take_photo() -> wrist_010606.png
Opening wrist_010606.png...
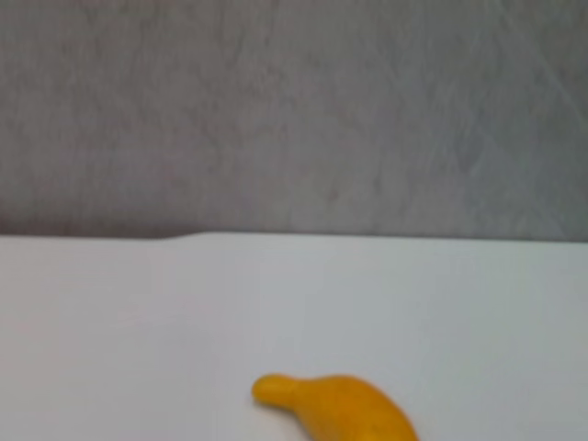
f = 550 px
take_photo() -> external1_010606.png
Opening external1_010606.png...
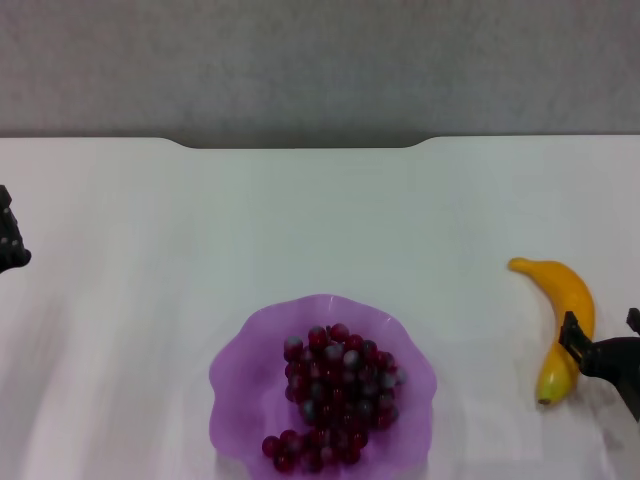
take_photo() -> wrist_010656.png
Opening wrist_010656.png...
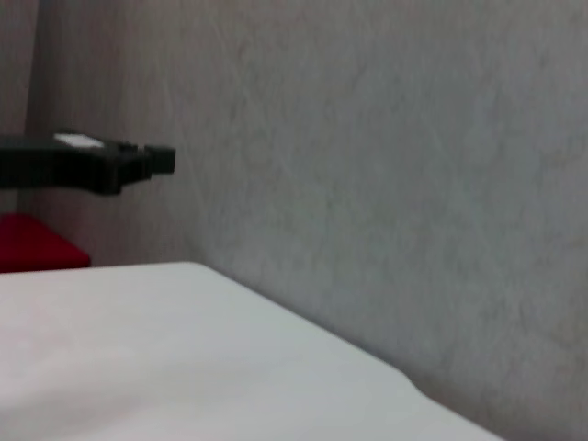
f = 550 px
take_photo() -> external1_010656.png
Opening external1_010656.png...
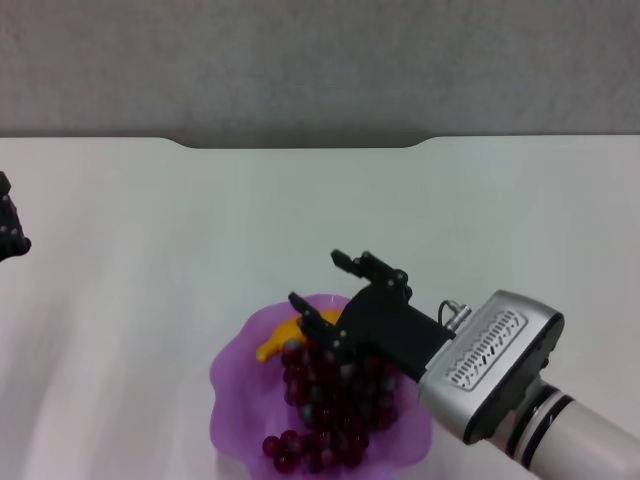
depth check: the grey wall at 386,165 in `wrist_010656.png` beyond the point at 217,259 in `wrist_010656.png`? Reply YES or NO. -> NO
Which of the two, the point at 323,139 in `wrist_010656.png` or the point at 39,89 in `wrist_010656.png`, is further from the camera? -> the point at 39,89 in `wrist_010656.png`
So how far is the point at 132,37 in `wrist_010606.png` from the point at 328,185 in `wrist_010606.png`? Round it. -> about 21 cm
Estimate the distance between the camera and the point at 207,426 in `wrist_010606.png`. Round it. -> about 31 cm
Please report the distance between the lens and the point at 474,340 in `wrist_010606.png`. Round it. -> about 40 cm
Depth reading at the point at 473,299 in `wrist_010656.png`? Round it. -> about 59 cm
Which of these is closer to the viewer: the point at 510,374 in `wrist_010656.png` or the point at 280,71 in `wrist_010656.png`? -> the point at 510,374 in `wrist_010656.png`
